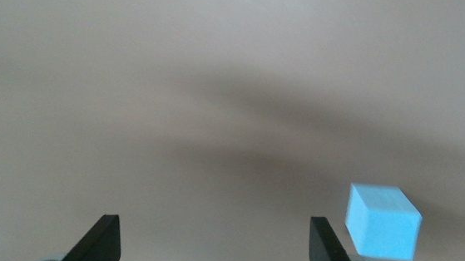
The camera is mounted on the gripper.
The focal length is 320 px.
Input: How much up-down offset separates the blue block at pixel (382, 222) from the TCP's approach line in the tool frame?
Output: 9.0 centimeters down
Input: how far forward must the claw go to be level with the blue block at pixel (382, 222)
Output: about 18.6 centimeters
Input: Does the blue block at pixel (382, 222) lie left or right of the jaws?
Output: right
